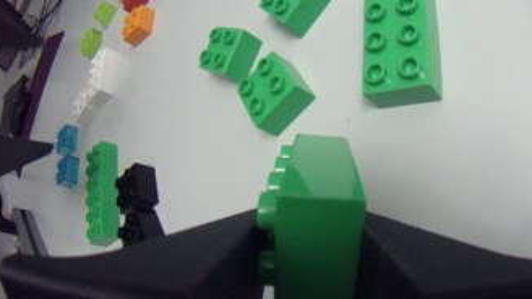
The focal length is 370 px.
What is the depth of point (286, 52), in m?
0.223
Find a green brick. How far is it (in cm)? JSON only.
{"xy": [313, 210], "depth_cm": 7.9}
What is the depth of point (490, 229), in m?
0.128
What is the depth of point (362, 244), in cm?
8.1
